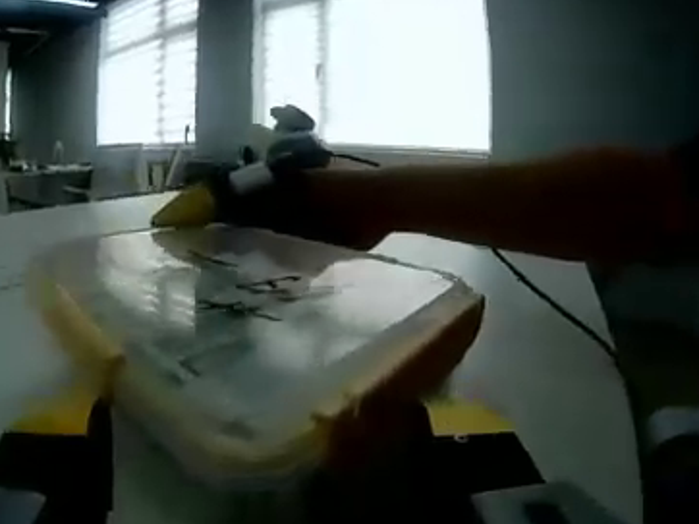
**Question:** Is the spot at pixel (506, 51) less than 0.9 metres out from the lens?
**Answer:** no

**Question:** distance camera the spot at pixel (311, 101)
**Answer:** 2.68 metres

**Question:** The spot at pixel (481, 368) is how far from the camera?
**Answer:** 0.30 metres

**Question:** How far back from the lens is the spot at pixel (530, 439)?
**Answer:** 0.21 metres

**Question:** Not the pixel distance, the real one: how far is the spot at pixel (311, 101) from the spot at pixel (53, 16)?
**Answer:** 3.47 metres

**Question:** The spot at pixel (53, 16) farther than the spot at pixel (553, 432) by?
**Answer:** 2.86 metres

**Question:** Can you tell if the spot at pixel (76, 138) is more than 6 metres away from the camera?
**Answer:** no

